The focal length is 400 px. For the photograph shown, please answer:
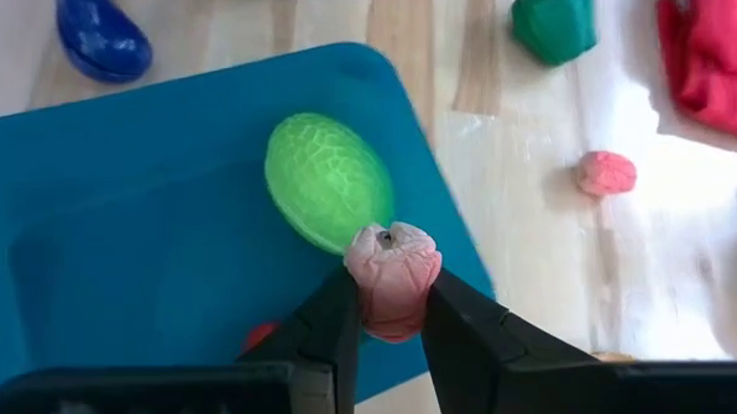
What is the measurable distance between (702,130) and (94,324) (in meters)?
0.378

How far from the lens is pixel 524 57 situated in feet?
0.872

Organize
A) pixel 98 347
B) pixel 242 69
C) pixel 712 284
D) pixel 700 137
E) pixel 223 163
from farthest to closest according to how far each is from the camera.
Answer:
1. pixel 700 137
2. pixel 712 284
3. pixel 223 163
4. pixel 98 347
5. pixel 242 69

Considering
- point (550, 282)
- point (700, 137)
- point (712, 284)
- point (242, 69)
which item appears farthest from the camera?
point (700, 137)

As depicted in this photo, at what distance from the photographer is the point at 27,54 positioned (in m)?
0.199

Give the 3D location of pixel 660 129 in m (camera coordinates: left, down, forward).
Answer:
(-0.194, -0.052, 0.271)

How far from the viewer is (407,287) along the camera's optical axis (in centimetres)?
9.0

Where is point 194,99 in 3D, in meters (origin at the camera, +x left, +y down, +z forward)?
(0.067, -0.041, 0.153)

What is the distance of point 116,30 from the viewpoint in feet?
0.607

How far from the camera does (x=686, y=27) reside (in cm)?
28.3

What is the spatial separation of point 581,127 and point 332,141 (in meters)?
0.177

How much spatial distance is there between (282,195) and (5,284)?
124 millimetres

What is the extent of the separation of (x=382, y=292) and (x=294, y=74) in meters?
0.109

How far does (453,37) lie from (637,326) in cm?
20.2

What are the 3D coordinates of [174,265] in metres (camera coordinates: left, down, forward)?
(0.090, 0.027, 0.185)

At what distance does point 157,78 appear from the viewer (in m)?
0.210

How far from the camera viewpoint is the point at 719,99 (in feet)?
0.872

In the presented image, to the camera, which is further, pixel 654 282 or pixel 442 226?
pixel 654 282

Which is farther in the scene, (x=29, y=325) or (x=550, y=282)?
(x=550, y=282)

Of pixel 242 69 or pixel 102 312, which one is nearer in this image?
pixel 242 69

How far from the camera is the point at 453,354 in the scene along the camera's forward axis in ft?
0.260

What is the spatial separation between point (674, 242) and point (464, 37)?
0.592ft

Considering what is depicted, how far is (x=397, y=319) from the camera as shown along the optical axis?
9.3 cm
